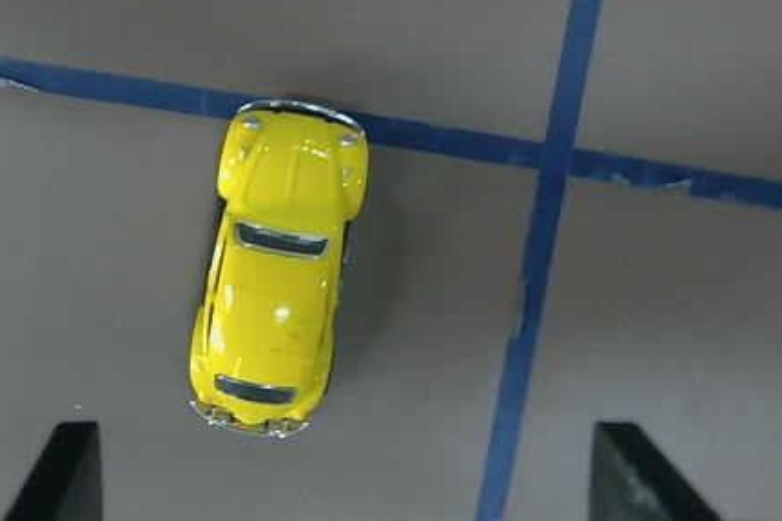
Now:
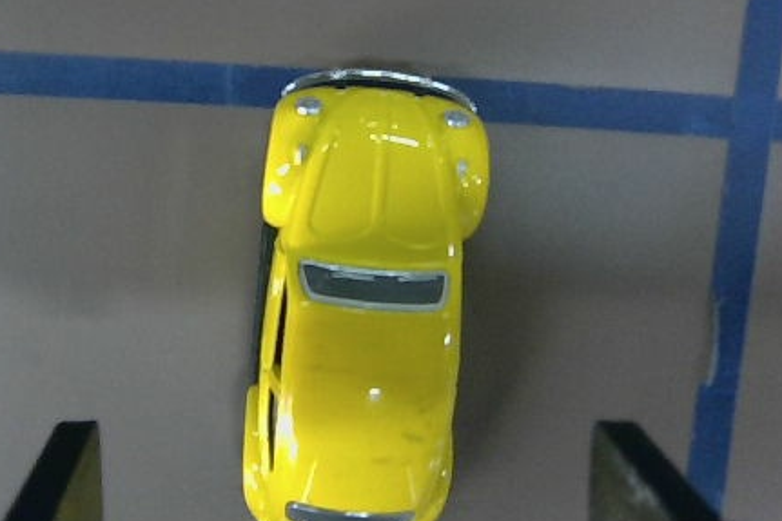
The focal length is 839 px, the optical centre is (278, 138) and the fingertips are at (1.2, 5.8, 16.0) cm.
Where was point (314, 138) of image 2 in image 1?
[253, 143]
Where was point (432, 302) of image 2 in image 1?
[319, 254]
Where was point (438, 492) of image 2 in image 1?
[317, 385]
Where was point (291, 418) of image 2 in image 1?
[220, 318]
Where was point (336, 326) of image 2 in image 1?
[255, 263]
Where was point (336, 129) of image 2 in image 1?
[267, 139]
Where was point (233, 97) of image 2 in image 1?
[205, 110]
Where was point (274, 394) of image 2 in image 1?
[213, 305]
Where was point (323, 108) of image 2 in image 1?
[261, 124]
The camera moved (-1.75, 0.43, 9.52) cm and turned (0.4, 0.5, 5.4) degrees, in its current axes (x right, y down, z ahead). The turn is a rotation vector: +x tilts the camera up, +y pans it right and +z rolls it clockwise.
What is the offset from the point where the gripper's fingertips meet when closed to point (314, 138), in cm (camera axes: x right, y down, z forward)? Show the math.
In image 1: (253, 143)
Lens distortion: small
Without the rotation = (253, 143) rotated by (-0.4, -0.5, -5.4) degrees = (247, 152)
Disparity in x = 247 − 314 = -67 px
Pixels from centre = 247 − 278 = -31 px
Depth = (focal length × move right − pixels from centre × move ahead) ÷ disparity = (839 × (-1.75) − (-31) × 9.52) ÷ (-67) = (-1468.25 − (-295.12)) ÷ (-67) = -1173.13 ÷ (-67) = 17.5 cm
Right of the camera = (x − centre x) × depth ÷ focal length = (314 − 278) × 17.5 ÷ 839 = 0.8 cm
Down from the camera = (y − centre y) × depth ÷ focal length = (138 − 138) × 17.5 ÷ 839 = 0.0 cm
Offset = (right, down, depth) − fingertips = (0.8, 0.0, 17.5) − (1.2, 5.8, 16.0) = (-0.4, -5.8, 1.5) cm
Would the fingertips close on that exact spot? no
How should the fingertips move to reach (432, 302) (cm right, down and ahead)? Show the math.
In image 1: (319, 254)
Lens distortion: small
Without the rotation = (319, 254) rotated by (-0.4, -0.5, -5.4) degrees = (323, 256)
Disparity in x = 323 − 432 = -109 px
Pixels from centre = 323 − 278 = 45 px
Depth = (focal length × move right − pixels from centre × move ahead) ÷ disparity = (839 × (-1.75) − 45 × 9.52) ÷ (-109) = (-1468.25 − 428.4) ÷ (-109) = -1896.65 ÷ (-109) = 17.4 cm
Right of the camera = (x − centre x) × depth ÷ focal length = (432 − 278) × 17.4 ÷ 839 = 3.2 cm
Down from the camera = (y − centre y) × depth ÷ focal length = (302 − 138) × 17.4 ÷ 839 = 3.4 cm
Offset = (right, down, depth) − fingertips = (3.2, 3.4, 17.4) − (1.2, 5.8, 16.0) = (2.0, -2.4, 1.4) cm
Would the fingertips close on that exact spot? no
